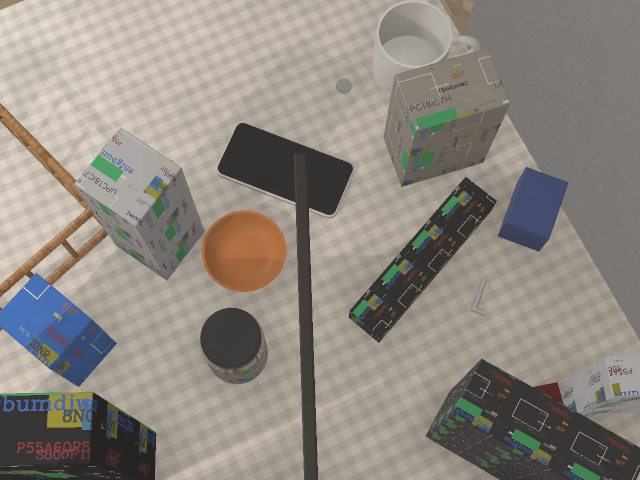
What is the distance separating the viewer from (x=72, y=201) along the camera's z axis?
1.11m

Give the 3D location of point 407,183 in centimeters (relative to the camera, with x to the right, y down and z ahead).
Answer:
(10.0, -6.5, 110.7)

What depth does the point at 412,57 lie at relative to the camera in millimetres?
1157

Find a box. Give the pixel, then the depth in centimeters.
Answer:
(55,330), 93.6 centimeters

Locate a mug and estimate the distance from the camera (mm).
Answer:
(413,40), 1164 mm

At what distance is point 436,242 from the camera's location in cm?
105.6

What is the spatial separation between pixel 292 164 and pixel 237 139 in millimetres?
71

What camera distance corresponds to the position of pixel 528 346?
1061 mm

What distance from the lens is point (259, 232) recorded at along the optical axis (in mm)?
1090

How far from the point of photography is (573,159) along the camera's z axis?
1.70m

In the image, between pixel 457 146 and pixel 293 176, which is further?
pixel 293 176

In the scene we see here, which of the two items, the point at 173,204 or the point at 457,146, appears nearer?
the point at 173,204

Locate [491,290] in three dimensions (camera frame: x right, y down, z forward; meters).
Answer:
(0.192, 0.056, 1.079)

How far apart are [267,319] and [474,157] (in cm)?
29.6

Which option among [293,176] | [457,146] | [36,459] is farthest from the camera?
[293,176]

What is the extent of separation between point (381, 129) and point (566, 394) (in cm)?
36.8

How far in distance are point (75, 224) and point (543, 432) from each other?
51.6cm

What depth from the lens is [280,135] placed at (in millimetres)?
1124

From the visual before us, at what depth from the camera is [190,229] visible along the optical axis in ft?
3.42
